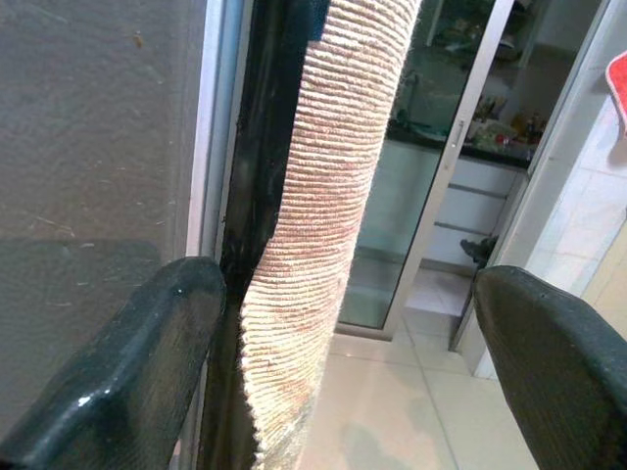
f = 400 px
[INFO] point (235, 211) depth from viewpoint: 9 centimetres
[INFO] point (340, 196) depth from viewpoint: 10 centimetres
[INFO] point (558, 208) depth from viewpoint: 108 centimetres
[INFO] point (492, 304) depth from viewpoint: 9 centimetres
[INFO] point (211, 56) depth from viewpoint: 8 centimetres
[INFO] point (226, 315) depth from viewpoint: 10 centimetres
